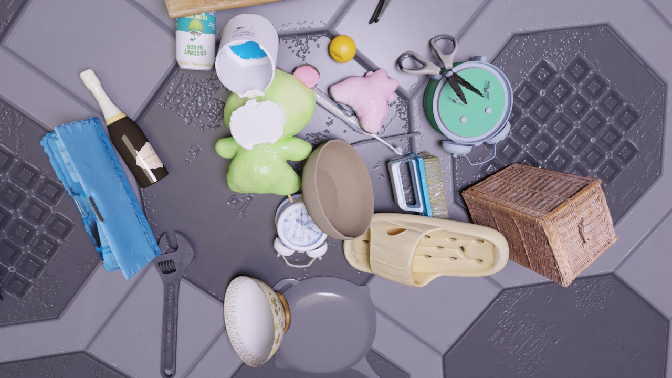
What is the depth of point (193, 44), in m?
0.659
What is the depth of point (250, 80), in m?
0.587
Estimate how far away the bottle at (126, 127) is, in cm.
71.2
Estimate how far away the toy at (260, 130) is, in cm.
70.7
